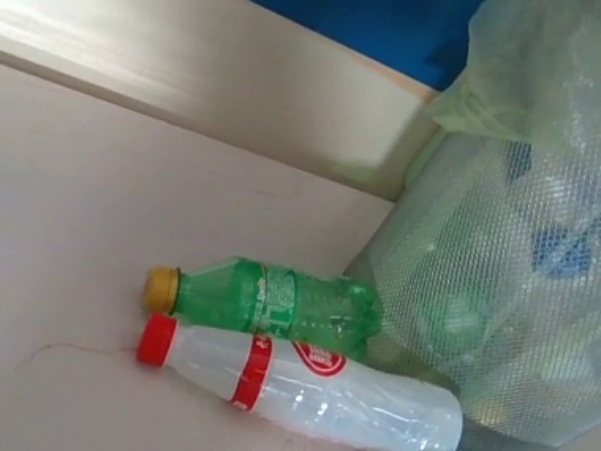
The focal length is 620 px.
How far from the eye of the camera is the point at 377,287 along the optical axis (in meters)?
0.459

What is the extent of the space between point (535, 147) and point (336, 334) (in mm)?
166

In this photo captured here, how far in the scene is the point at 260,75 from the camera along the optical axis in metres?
0.626

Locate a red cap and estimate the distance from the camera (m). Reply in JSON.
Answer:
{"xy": [155, 341], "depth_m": 0.353}

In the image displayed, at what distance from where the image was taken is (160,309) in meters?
0.387

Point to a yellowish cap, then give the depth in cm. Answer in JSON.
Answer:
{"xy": [160, 290], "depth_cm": 38.5}

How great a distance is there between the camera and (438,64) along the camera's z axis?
0.666 metres

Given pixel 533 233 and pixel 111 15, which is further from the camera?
pixel 111 15

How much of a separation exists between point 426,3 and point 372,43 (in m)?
0.060

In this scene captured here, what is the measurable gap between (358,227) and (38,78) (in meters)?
0.339

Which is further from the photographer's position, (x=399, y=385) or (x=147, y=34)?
(x=147, y=34)

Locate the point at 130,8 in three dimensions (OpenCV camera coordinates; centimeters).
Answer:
(-15.3, -19.4, 55.3)

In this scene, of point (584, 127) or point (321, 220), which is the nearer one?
point (584, 127)

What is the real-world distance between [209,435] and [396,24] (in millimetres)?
441

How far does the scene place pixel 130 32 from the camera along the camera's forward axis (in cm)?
56.8

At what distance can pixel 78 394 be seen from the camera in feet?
1.069

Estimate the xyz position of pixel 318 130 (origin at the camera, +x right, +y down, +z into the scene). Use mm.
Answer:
(18, -102, 686)

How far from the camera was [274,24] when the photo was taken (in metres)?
0.596

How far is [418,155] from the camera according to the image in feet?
2.420
